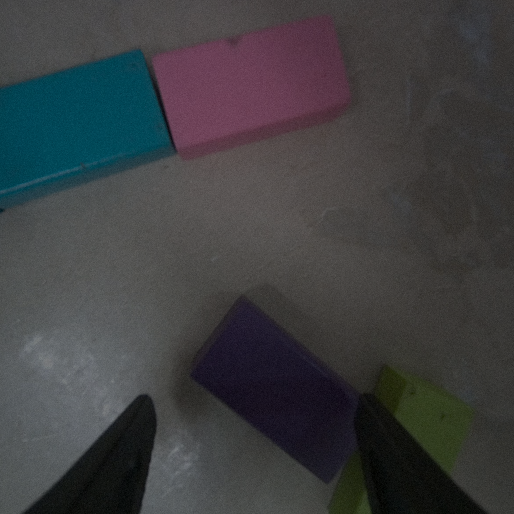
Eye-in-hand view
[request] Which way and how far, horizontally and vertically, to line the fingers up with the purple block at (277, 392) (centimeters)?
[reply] Right: 0.7 cm and up: 0.2 cm.
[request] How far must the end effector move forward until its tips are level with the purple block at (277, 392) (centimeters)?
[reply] 0.6 cm.
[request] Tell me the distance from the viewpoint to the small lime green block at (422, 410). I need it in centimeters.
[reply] 10.6 cm.
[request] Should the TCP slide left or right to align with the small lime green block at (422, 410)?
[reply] Right.
